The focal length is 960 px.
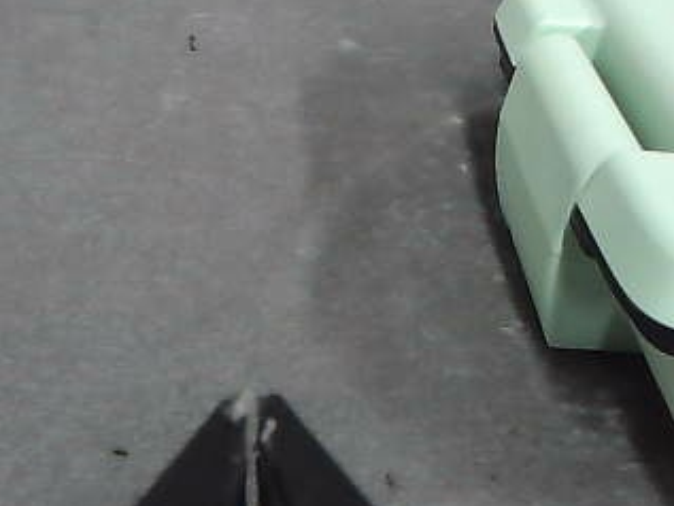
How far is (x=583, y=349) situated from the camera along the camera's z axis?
31.4 centimetres

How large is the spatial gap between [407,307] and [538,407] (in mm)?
52

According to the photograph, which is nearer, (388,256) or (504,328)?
(504,328)

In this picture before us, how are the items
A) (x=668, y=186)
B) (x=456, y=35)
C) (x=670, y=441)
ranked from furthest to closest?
(x=456, y=35)
(x=670, y=441)
(x=668, y=186)

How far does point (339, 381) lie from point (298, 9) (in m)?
0.26

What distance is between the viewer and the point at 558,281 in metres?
0.29

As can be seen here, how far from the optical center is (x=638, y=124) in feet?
0.94

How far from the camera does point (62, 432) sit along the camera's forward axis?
0.851 feet

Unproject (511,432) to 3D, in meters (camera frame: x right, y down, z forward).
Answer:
(0.049, 0.051, 0.283)

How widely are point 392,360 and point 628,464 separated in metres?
0.07

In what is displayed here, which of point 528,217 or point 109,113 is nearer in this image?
point 528,217

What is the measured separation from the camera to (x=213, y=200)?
35.1cm

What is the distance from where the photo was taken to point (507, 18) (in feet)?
1.15

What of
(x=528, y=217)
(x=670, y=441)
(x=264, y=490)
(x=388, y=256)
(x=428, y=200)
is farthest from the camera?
(x=428, y=200)

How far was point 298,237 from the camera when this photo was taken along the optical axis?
1.118 ft

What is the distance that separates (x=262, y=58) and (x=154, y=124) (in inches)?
3.15

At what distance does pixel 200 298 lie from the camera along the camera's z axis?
30.9 centimetres

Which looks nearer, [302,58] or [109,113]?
[109,113]

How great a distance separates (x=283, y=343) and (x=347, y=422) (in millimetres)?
35

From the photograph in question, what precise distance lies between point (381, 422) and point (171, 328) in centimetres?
7.0

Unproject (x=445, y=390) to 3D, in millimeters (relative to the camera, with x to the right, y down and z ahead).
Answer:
(32, 40, 292)

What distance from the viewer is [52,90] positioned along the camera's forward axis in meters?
0.40

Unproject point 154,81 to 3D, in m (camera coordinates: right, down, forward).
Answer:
(-0.080, -0.075, 0.414)
